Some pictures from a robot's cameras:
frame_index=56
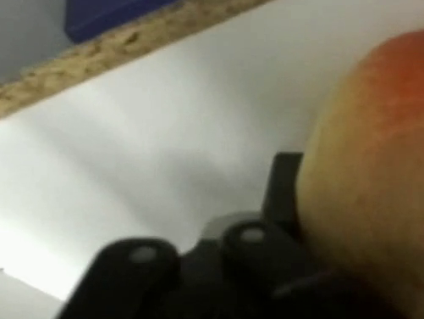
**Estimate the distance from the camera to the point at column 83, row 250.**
Looks like 19.3 centimetres.

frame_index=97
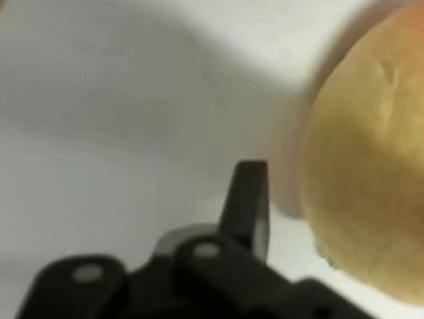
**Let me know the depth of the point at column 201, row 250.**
Close to 11.5 centimetres.

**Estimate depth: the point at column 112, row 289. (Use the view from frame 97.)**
10.6 centimetres, roughly.

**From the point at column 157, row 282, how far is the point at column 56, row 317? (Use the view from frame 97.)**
2.2 centimetres

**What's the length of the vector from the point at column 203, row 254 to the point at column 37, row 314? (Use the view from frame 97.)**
Estimated: 2.8 centimetres.

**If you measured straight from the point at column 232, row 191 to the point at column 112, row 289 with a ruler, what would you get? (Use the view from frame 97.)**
Roughly 4.3 centimetres.

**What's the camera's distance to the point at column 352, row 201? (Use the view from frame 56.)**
Depth: 11.6 centimetres.

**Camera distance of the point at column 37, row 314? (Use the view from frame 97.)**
Depth: 10.1 centimetres.

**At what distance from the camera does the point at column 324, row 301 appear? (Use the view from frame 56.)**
9.0 centimetres or so.

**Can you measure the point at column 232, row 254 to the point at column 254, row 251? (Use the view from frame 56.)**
About 0.4 centimetres, straight-line.

